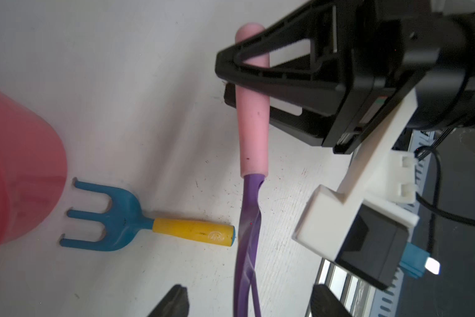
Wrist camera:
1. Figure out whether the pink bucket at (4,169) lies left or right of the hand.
From what I can see, left.
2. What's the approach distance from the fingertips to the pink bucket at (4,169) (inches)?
Around 2.8 in forward.
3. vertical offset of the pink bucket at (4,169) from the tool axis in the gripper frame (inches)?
It's 0.9 in up.
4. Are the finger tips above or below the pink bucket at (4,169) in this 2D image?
The finger tips appear below the pink bucket at (4,169) in the 2D image.
